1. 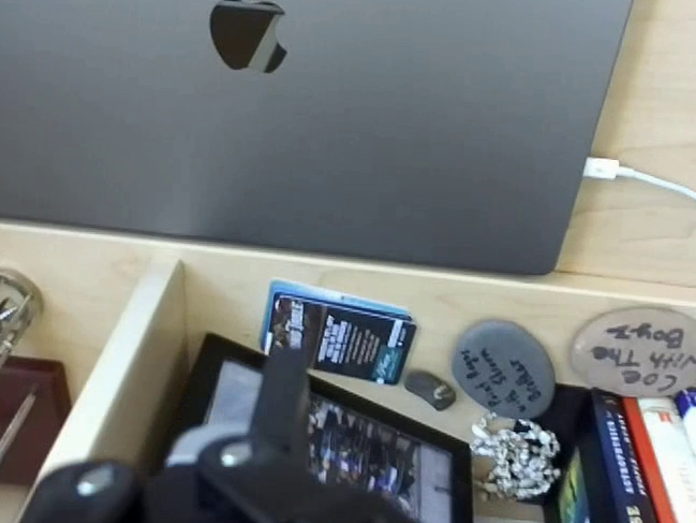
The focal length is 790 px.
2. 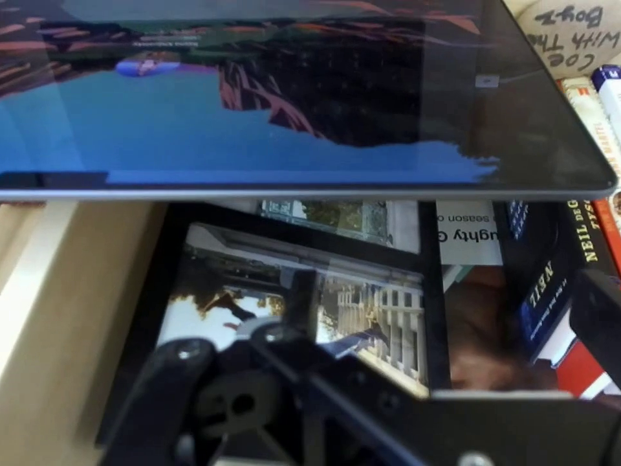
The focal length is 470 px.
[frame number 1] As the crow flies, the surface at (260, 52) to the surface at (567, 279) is 8.7 in.
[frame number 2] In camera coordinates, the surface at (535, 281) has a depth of 12.8 in.
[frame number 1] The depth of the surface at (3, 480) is 22.1 in.
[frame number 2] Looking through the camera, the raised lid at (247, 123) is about 7.0 in away.
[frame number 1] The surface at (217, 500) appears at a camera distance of 4.2 in.
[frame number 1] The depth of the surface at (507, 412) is 19.9 in.
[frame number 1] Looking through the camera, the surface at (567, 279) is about 18.3 in away.
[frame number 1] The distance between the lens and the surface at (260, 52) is 15.6 in.
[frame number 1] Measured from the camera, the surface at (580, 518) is 18.9 in away.
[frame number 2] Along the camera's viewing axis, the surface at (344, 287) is 12.6 in out.
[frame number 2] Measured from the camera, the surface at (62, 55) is 9.2 in away.
